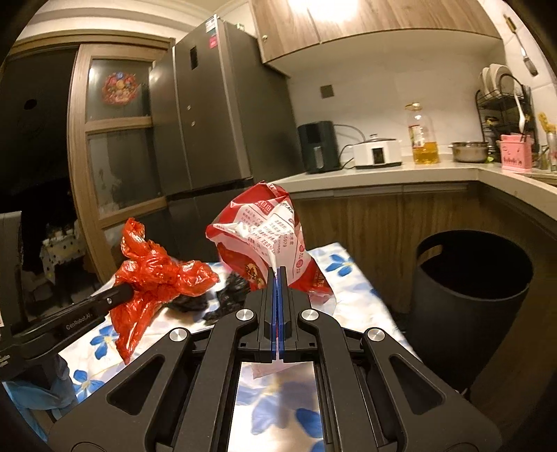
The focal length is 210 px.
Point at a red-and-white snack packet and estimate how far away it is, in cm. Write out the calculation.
Position in the image: (256, 234)
Edges: (230, 267), (302, 235)
Apparent size = √((302 − 230)² + (267 − 235)²) = 79 px
Real size ≈ 6.2 cm
Distance = focal length × real size / apparent size = 210 × 6.2 / 79 = 16.5 cm
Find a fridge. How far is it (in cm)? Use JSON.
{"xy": [225, 132], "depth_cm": 88.0}
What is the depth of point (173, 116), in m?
1.02
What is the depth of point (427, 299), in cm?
21.0
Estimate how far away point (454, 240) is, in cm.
30.2
